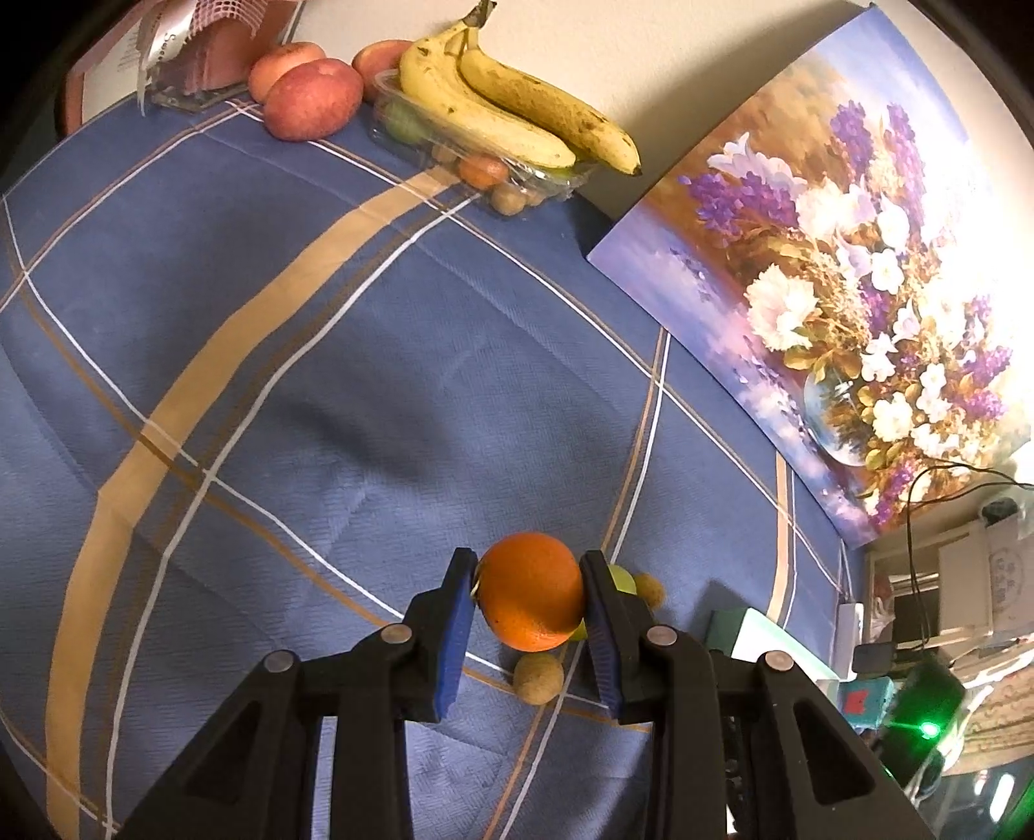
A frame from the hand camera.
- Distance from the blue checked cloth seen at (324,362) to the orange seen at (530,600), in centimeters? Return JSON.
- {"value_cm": 14.7}
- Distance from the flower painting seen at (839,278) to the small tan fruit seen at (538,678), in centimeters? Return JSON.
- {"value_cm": 36.8}
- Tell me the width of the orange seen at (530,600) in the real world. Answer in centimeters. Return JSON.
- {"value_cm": 3.0}
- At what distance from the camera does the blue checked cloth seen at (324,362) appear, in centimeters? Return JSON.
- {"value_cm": 17.1}
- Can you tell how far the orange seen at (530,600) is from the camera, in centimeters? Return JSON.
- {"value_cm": 9.8}
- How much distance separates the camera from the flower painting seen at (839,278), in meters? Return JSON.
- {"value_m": 0.230}
